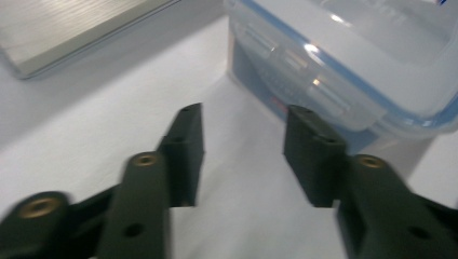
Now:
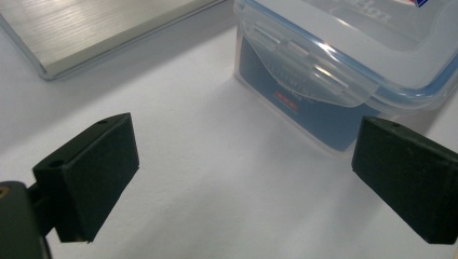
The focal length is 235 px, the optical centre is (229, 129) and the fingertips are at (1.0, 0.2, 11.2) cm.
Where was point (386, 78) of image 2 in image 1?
[393, 101]
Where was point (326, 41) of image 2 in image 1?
[327, 53]
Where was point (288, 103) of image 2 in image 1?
[285, 110]
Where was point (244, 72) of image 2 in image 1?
[238, 72]
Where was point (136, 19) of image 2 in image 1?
[119, 7]
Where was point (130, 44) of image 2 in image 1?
[113, 35]
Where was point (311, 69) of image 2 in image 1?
[309, 84]
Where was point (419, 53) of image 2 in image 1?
[436, 67]
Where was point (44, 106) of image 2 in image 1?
[20, 109]
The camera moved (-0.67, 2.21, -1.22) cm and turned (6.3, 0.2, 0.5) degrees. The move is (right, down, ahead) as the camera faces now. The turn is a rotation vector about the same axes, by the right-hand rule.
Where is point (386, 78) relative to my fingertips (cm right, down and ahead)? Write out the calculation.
Same point in image 1: (393, 101)
Lens distortion: small
Without the rotation = (393, 101) rotated by (-6.3, -0.2, -0.5) degrees = (390, 126)
Disparity in y = 126 - 78 = 48 px
Pixels from centre = 126 - 129 = -3 px
Depth = (focal length * move down - pixels from centre * move ahead) / disparity = (235 * 2.21 - (-3) * (-1.22)) / 48 = (519.35 - 3.66) / 48 = 515.69 / 48 = 10.7 cm
Right of the camera = (x - centre x) * depth / focal length = (386 - 229) * 10.7 / 235 = 7.1 cm
Down from the camera = (y - centre y) * depth / focal length = (78 - 129) * 10.7 / 235 = -2.3 cm
From the fingertips = (right, down, depth) - fingertips = (7.1, -2.3, 10.7) - (1.0, 0.2, 11.2) = (6.1, -2.5, -0.5) cm
Between the fingers? no
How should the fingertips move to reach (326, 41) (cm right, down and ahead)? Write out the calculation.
Same point in image 1: (327, 53)
Lens distortion: small
Without the rotation = (327, 53) rotated by (-6.3, -0.2, -0.5) degrees = (323, 80)
Disparity in y = 80 - 41 = 39 px
Pixels from centre = 80 - 129 = -49 px
Depth = (focal length * move down - pixels from centre * move ahead) / disparity = (235 * 2.21 - (-49) * (-1.22)) / 39 = (519.35 - 59.78) / 39 = 459.57 / 39 = 11.8 cm
Right of the camera = (x - centre x) * depth / focal length = (326 - 229) * 11.8 / 235 = 4.9 cm
Down from the camera = (y - centre y) * depth / focal length = (41 - 129) * 11.8 / 235 = -4.4 cm
From the fingertips = (right, down, depth) - fingertips = (4.9, -4.4, 11.8) - (1.0, 0.2, 11.2) = (3.9, -4.6, 0.6) cm
Between the fingers? no
